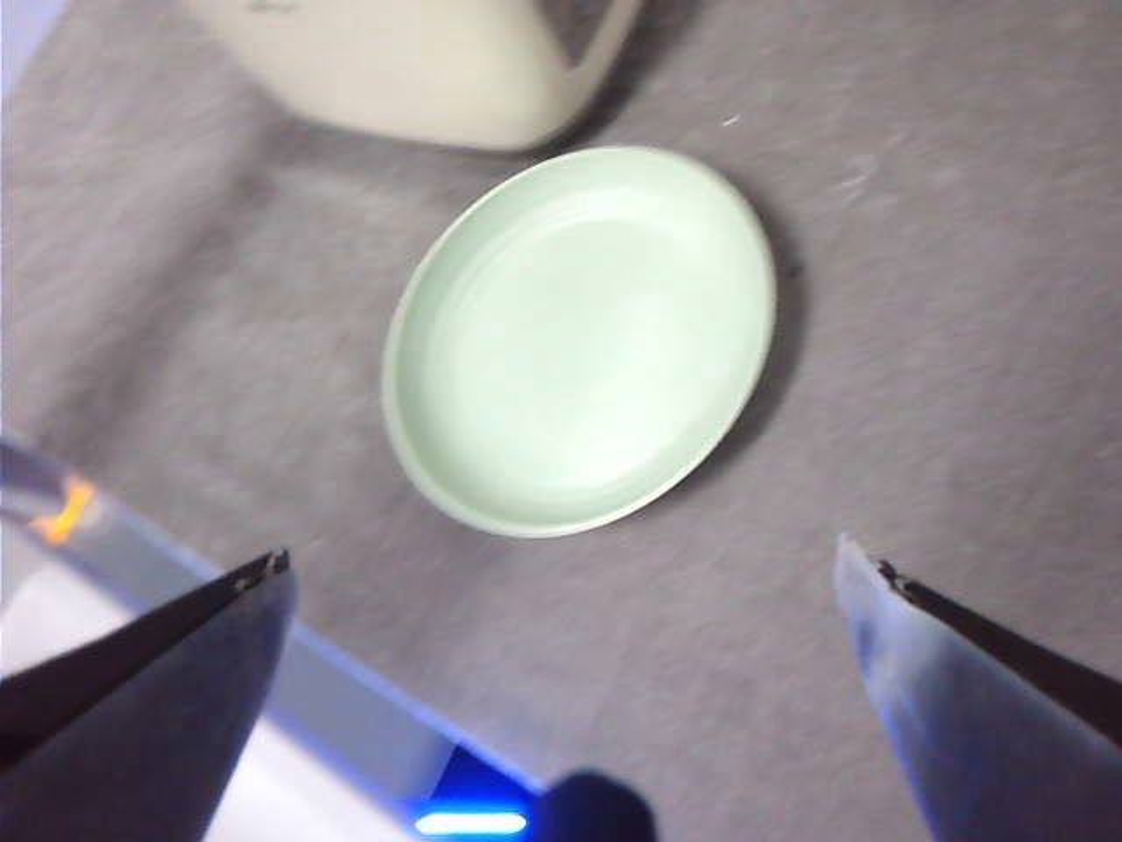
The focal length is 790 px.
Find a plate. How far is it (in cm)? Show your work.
Pixel: (579, 344)
Edges: (424, 496), (733, 188)
Apparent size = √((733 − 424)² + (496 − 188)²) = 436 px
True size ≈ 20.7 cm
Distance = focal length × true size ÷ apparent size = 790 × 20.7 ÷ 436 = 37.5 cm
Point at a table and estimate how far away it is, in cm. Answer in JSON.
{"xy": [947, 314], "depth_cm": 33.0}
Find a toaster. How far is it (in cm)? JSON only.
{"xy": [423, 71], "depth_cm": 39.1}
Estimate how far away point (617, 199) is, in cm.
40.4
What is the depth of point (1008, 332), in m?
0.320
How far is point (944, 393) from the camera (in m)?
0.320
